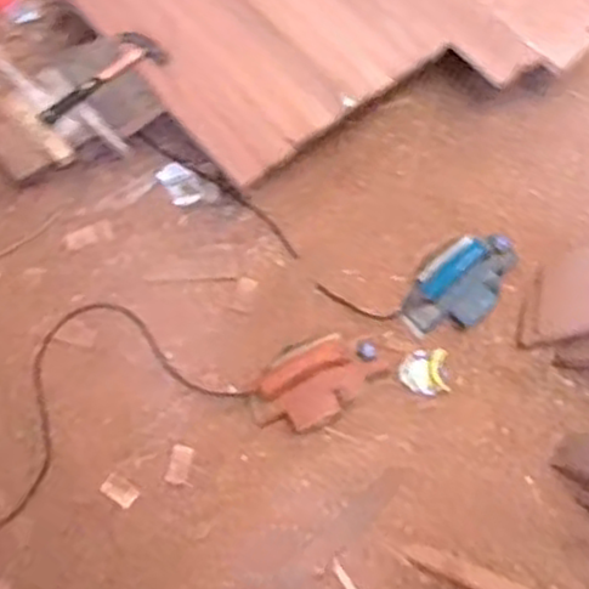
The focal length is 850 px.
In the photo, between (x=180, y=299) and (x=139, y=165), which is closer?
(x=180, y=299)

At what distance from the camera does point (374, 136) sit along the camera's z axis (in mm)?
1923

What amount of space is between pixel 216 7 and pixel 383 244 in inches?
26.52

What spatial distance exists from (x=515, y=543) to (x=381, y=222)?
69.1cm

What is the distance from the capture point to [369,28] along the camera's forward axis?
6.344 feet

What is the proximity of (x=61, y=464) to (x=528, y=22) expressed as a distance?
1341 mm

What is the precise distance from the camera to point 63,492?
5.173ft

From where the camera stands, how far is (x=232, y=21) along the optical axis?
74.36 inches

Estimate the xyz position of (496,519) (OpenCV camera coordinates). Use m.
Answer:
(0.362, 0.392, 1.587)

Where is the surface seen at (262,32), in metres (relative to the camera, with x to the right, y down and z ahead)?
(-0.073, -0.608, 1.898)

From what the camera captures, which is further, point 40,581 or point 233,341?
point 233,341

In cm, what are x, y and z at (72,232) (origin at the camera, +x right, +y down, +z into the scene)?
(-46.7, -13.6, 180.0)

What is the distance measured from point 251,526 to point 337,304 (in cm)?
47.0

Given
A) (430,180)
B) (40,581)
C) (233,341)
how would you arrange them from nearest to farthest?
(40,581), (233,341), (430,180)

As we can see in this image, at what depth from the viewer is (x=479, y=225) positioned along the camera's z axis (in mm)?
1885

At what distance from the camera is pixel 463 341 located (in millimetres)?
1742

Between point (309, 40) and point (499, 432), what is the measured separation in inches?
37.70

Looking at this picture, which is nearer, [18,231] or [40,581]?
[40,581]

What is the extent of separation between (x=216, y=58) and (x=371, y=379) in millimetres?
754

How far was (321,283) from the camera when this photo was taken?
180.1 centimetres

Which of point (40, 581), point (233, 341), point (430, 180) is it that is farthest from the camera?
point (430, 180)

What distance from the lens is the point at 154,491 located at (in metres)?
1.579

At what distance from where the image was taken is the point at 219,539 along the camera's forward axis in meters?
1.555
